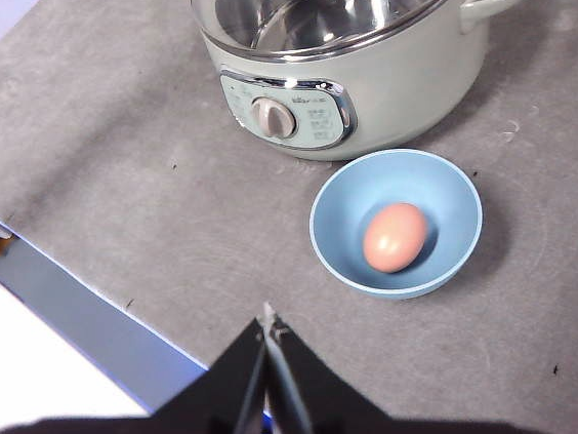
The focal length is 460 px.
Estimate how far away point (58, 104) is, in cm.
62.1
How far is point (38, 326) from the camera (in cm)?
45.9
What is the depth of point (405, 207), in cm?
35.3
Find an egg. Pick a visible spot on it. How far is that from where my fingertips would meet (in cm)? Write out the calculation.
Where the fingertips would meet: at (268, 327), depth: about 13.4 cm
Egg: at (396, 234), depth: about 34.4 cm
Ahead = object depth - fingertip depth = 34.4 - 13.4 = 21.0 cm
Right of the fingertips: about 9.5 cm
Down from the fingertips: about -2.9 cm
Distance = sqrt(ahead^2 + right^2 + down^2) = sqrt(21.0^2 + 9.5^2 + (-2.9)^2) = 23.2 cm
